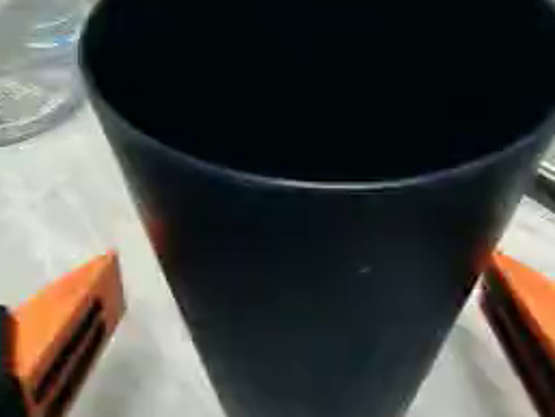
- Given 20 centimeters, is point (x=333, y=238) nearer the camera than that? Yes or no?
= yes
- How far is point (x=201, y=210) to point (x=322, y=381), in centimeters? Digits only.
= 5.5
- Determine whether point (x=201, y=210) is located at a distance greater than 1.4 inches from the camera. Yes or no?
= yes
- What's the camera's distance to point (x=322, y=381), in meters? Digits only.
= 0.111
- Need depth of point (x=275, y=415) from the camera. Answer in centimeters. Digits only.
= 13.5
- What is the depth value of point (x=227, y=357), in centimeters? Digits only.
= 11.6
